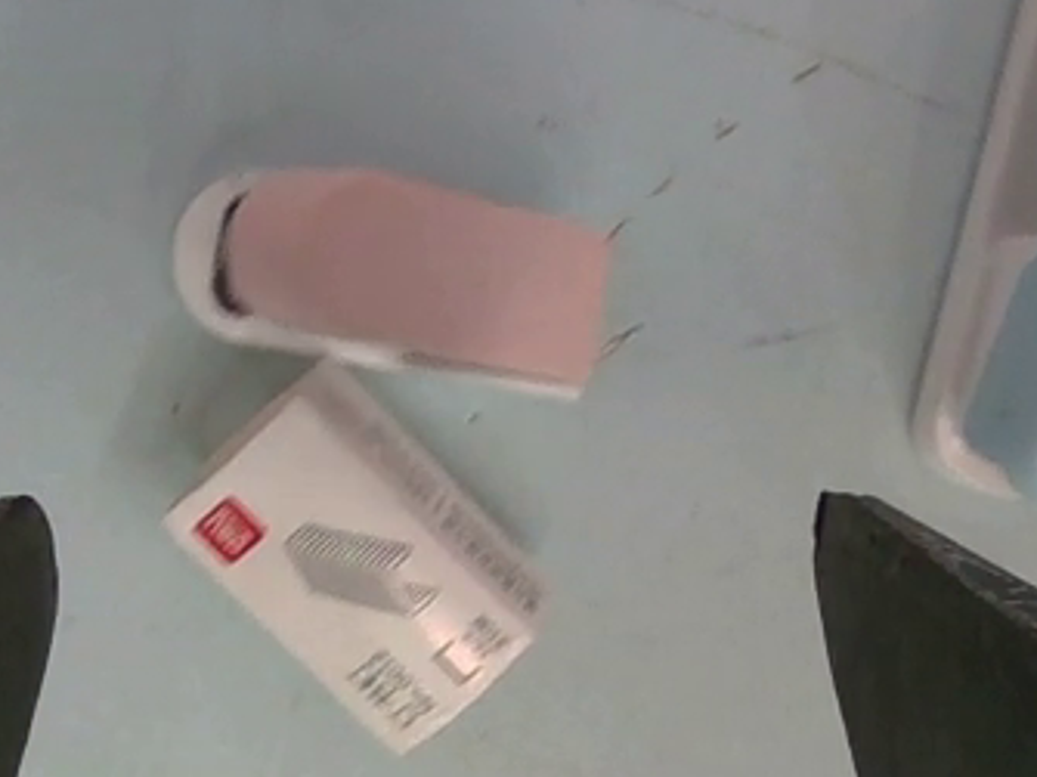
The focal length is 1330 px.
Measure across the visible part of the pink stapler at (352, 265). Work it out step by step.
Real size ~ 6.7 cm
Edge pixels: (177, 233), (603, 311)
Size in pixels = sqrt((603 - 177)**2 + (311 - 233)**2) = 433 px
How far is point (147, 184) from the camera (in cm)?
21.2
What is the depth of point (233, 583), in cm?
20.3
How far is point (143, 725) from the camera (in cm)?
21.4
